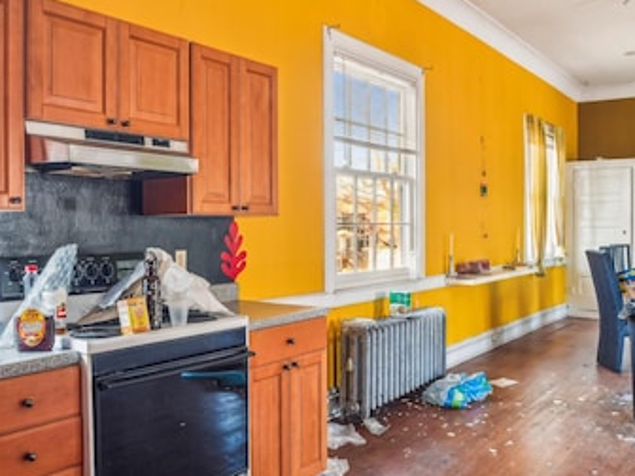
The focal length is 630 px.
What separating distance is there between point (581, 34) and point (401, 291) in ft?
13.0

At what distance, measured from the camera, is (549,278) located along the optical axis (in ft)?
27.3

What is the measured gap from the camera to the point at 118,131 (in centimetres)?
240

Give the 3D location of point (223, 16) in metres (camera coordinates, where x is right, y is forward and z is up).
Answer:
(-0.51, 3.32, 1.20)

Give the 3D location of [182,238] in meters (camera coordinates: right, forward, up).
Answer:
(-0.67, 3.05, 0.00)

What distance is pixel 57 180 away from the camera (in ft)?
8.31

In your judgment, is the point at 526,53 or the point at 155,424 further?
the point at 526,53

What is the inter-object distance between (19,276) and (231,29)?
1773 millimetres

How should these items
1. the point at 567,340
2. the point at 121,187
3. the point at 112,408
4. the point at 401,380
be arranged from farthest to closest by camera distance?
the point at 567,340 > the point at 401,380 > the point at 121,187 > the point at 112,408

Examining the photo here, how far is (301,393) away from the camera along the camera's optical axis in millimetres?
3005

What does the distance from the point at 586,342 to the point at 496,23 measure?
139 inches

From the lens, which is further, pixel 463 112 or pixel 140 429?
pixel 463 112

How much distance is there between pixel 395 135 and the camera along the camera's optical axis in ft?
16.4

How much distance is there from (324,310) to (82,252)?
1.21 m

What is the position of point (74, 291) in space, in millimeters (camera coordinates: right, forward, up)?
(-996, 2514, -220)

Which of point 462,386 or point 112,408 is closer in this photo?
point 112,408

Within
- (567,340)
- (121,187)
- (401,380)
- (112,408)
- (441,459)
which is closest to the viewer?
(112,408)

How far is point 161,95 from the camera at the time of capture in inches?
102

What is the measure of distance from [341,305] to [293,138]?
1.17 meters

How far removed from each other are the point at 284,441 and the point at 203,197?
1.18m

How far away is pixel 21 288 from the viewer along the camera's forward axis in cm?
234

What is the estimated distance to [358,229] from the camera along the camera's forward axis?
455 centimetres

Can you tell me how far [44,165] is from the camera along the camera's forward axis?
87.7 inches
